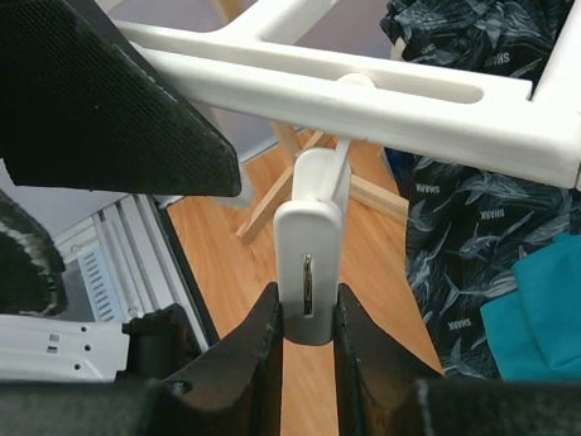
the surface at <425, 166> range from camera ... 47.3 cm.
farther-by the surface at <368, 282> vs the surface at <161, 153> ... 48.2 cm.
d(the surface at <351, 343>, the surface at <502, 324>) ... 47.4 cm.
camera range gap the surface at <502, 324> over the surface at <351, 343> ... 41.4 cm.
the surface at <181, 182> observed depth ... 12.2 cm.
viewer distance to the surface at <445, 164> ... 46.8 cm.
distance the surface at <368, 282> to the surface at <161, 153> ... 50.8 cm.
